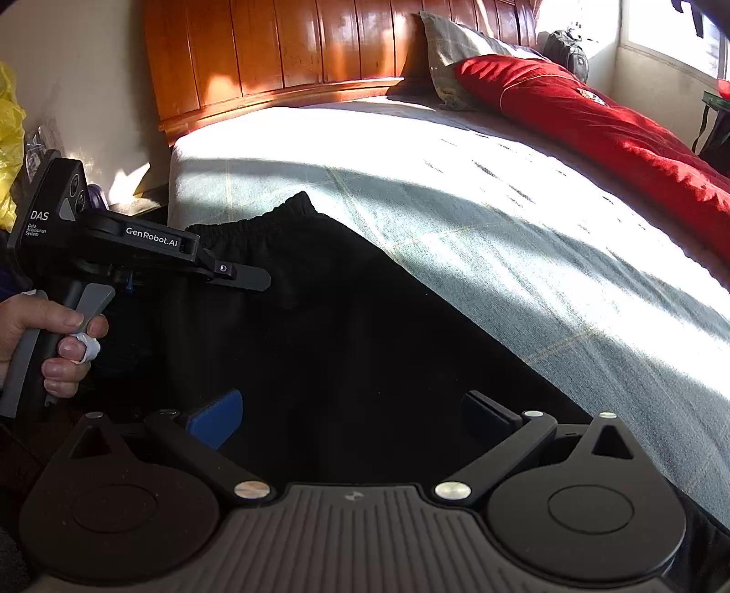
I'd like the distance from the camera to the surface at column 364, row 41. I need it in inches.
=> About 31.8 inches.
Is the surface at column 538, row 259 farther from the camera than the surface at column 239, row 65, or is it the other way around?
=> The surface at column 239, row 65.
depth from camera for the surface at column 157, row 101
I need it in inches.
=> About 27.3 inches.
